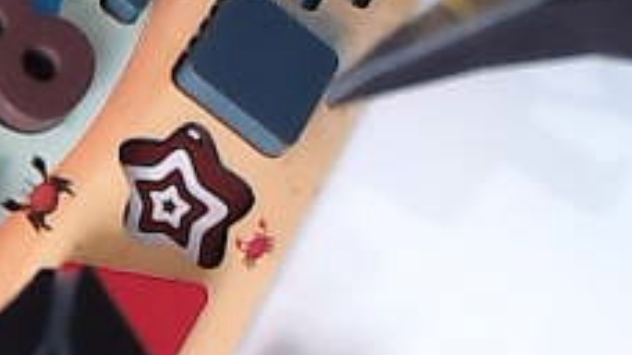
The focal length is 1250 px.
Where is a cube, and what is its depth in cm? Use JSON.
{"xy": [259, 65], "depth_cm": 32.8}
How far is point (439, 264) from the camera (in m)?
0.333
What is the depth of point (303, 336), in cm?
31.5
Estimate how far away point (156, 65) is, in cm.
32.4
